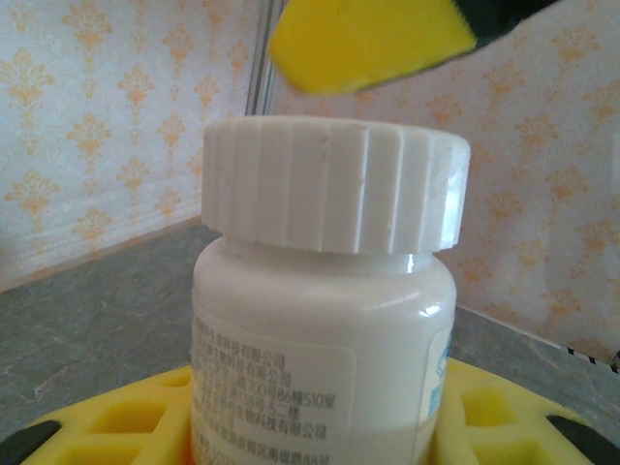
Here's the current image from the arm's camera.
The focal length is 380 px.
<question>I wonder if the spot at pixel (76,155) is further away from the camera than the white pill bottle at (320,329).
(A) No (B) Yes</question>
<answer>B</answer>
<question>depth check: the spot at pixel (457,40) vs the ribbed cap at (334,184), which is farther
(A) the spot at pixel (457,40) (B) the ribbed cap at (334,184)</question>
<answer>A</answer>
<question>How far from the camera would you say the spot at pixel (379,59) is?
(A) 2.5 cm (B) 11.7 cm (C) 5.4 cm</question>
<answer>B</answer>
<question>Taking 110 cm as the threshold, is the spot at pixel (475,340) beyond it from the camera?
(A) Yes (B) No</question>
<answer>B</answer>
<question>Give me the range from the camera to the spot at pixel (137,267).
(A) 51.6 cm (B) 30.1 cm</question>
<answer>A</answer>
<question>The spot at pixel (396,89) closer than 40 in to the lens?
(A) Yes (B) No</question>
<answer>A</answer>
